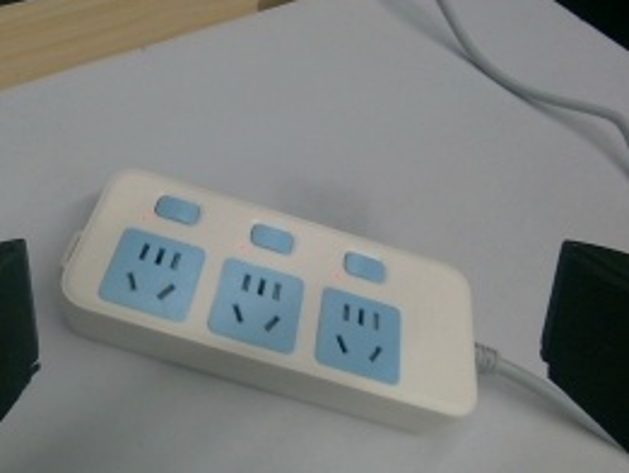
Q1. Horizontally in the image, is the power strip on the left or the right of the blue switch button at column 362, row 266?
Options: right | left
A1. left

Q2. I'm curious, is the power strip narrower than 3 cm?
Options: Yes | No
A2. No

